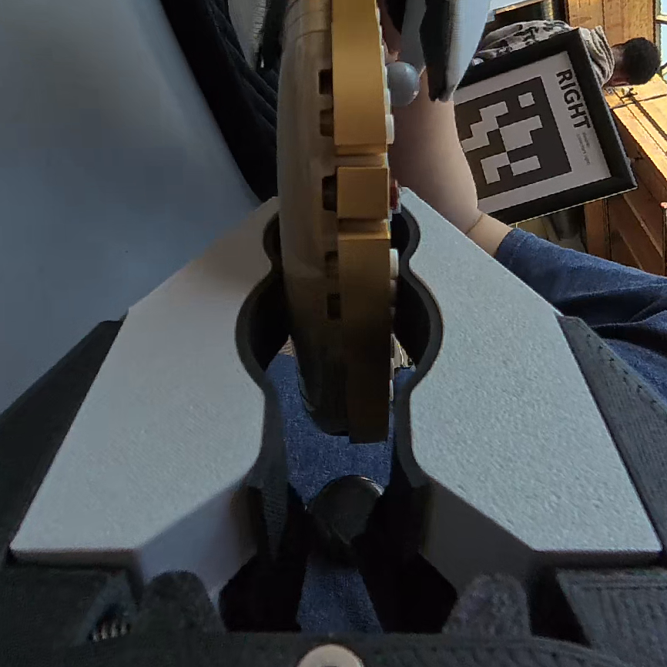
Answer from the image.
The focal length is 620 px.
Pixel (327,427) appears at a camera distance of 12.5cm.
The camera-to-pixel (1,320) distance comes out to 16.3cm.
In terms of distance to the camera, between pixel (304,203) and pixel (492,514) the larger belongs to pixel (304,203).
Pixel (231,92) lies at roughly 32.0cm from the camera.
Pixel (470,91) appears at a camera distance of 86.7cm.
